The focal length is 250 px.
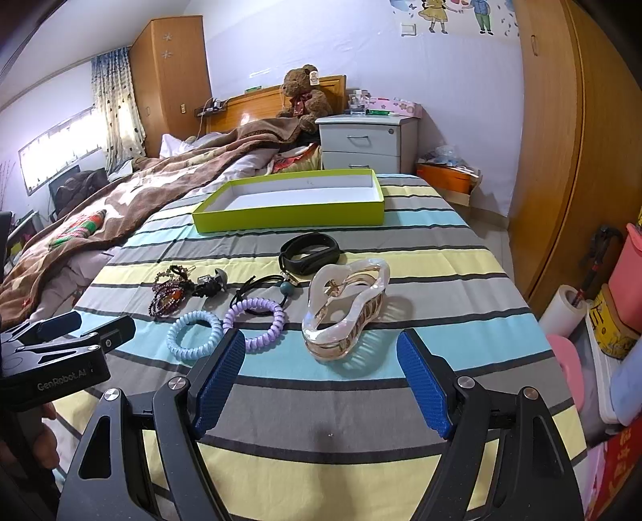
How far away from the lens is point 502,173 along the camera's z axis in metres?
1.01

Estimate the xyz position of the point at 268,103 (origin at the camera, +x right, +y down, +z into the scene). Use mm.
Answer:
(-372, -1208, 1474)

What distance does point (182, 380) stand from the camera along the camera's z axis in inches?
2.76

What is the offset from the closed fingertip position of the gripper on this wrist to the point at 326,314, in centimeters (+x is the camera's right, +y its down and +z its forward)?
(0.4, -0.4, 4.6)

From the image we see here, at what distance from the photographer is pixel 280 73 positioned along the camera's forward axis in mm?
1365

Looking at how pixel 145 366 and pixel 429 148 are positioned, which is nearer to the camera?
pixel 145 366

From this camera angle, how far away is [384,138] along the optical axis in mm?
892

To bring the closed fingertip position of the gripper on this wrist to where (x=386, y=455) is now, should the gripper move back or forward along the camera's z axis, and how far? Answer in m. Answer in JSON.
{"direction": "back", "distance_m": 0.022}

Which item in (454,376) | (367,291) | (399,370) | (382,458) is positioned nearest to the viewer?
(454,376)

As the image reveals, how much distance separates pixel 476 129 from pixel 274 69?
143.4cm

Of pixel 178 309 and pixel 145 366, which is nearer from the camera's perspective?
pixel 145 366

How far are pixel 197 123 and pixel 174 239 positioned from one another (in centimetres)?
213.7

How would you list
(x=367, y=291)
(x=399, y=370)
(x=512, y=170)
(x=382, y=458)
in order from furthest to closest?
(x=512, y=170), (x=367, y=291), (x=399, y=370), (x=382, y=458)

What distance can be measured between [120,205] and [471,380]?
1.21m

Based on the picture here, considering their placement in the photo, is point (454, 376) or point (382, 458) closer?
point (454, 376)

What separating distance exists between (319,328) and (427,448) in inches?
4.50

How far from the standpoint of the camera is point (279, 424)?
130 mm

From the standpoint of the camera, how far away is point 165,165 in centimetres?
126.7

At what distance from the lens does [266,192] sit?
43.4 centimetres

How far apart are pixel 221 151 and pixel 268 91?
0.78m

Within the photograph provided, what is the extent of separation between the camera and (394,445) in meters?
0.11

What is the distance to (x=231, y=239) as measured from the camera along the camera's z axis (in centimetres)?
31.2

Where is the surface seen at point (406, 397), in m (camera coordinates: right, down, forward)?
(0.056, 0.082, 0.136)

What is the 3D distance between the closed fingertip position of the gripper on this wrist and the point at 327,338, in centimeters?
2.2

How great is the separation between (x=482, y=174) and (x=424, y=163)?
0.37 metres

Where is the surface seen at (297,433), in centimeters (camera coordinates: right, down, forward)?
(-1.3, 9.9, 12.5)

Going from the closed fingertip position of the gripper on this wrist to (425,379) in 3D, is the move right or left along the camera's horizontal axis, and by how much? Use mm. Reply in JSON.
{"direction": "right", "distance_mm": 38}
